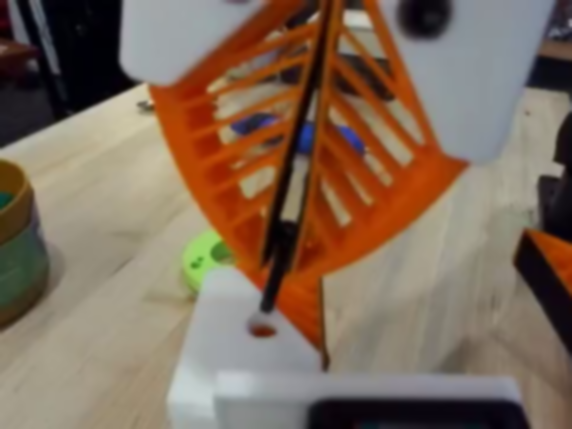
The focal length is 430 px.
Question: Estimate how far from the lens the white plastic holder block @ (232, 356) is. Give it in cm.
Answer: 10.2 centimeters

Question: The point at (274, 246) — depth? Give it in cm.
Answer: 14.2 centimeters

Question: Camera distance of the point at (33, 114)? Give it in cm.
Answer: 304.6 centimeters

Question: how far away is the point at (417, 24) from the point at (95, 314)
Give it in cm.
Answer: 35.8 centimeters

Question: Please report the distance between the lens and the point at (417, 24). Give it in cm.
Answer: 9.9 centimeters

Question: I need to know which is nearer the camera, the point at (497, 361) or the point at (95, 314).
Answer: the point at (497, 361)

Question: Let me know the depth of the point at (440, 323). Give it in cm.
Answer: 35.7 centimeters

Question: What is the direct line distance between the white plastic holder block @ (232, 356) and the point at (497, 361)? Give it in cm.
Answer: 29.8 centimeters

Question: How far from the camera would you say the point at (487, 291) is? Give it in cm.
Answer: 38.7 centimeters

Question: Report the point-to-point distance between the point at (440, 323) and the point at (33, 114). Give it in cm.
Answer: 332.8 centimeters

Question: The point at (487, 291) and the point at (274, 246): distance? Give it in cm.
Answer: 31.6 centimeters

